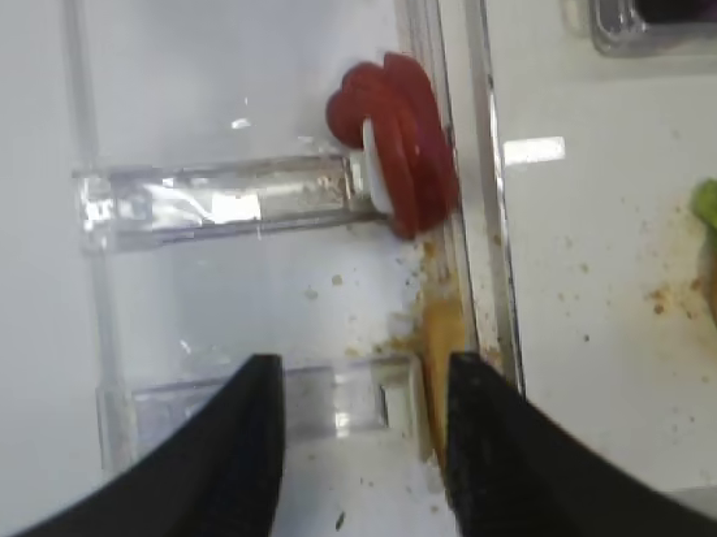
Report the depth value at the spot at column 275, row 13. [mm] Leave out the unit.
319
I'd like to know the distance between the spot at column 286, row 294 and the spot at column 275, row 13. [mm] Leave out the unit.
142
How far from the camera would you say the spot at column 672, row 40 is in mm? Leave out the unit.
330
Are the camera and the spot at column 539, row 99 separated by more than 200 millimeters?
yes
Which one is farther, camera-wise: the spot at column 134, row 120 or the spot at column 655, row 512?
spot at column 134, row 120
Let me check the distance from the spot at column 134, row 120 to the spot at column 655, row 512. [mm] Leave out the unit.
301
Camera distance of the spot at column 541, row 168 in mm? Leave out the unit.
326
